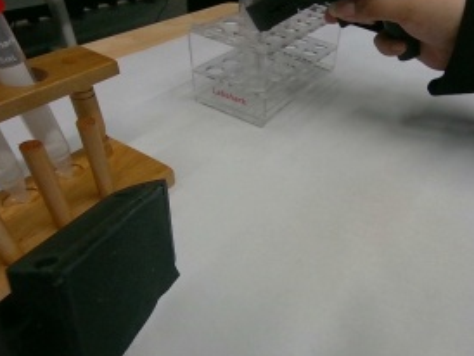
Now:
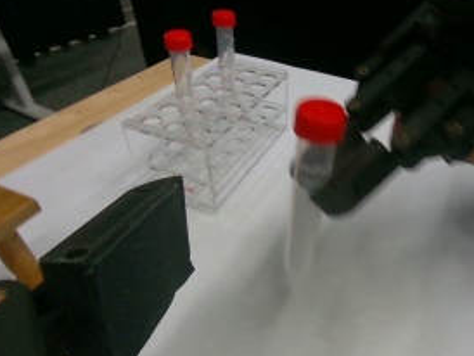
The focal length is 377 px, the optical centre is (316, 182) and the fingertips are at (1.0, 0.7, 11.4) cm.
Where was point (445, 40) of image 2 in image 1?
out of view
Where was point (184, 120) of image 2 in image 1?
[244, 33]
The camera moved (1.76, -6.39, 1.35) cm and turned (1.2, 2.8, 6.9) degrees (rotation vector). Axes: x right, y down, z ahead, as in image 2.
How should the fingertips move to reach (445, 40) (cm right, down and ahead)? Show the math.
Match in image 1: out of view, so can't triangulate
Estimated depth ≈ 18.2 cm
Right of the camera = (x − centre x) × depth / focal length = (445 − 316) × 18.2 / 377 = 6.2 cm
Down from the camera = (y − centre y) × depth / focal length = (40 − 182) × 18.2 / 377 = -6.9 cm
From the fingertips = (right, down, depth) − fingertips = (6.2, -6.9, 18.2) − (1.0, 0.7, 11.4) = (5.2, -7.6, 6.8) cm
If I closed now, would that point be between the fingertips? no
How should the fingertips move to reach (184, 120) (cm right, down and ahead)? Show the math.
Match in image 1: (244, 33)
Lens distortion: small
With the camera's turn undone = (244, 33) rotated by (-1.2, -2.8, -6.9) degrees = (208, 51)
Parallax in y = 51 − 120 = -69 px
Pixels from centre = 51 − 182 = -131 px
Depth = (focal length × move down − pixels from centre × move ahead) / parallax = (377 × (-6.39) − (-131) × 1.35) / (-69) = (-2409.03 − (-176.85)) / (-69) = -2232.18 / (-69) = 32.4 cm
Right of the camera = (x − centre x) × depth / focal length = (184 − 316) × 32.4 / 377 = -11.3 cm
Down from the camera = (y − centre y) × depth / focal length = (120 − 182) × 32.4 / 377 = -5.3 cm
From the fingertips = (right, down, depth) − fingertips = (-11.3, -5.3, 32.4) − (1.0, 0.7, 11.4) = (-12.3, -6.0, 21.0) cm
If I closed now, would that point be between the fingertips? no
